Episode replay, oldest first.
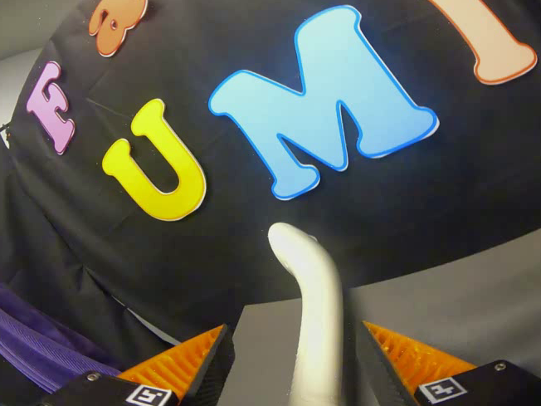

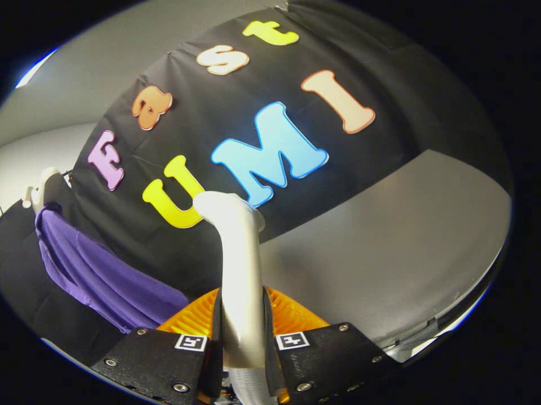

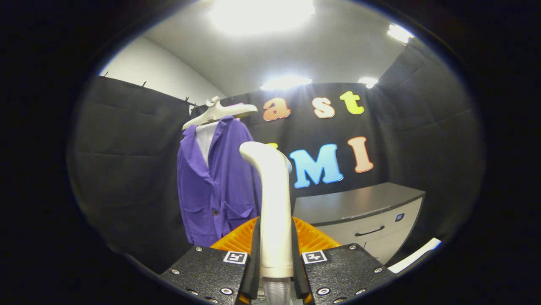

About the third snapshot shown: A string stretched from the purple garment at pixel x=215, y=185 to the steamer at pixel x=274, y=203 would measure 37.6 centimeters.
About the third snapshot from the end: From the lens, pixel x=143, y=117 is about 57.8 centimeters away.
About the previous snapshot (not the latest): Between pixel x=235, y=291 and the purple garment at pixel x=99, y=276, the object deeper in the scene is the purple garment at pixel x=99, y=276.
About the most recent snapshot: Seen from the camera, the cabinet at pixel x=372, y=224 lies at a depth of 31.4 centimeters.
